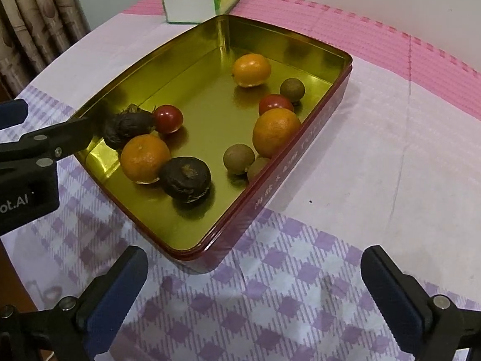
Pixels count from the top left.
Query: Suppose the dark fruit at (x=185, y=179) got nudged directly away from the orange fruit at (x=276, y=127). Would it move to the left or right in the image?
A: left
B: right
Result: A
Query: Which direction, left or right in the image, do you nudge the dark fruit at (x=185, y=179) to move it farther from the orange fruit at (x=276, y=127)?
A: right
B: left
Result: B
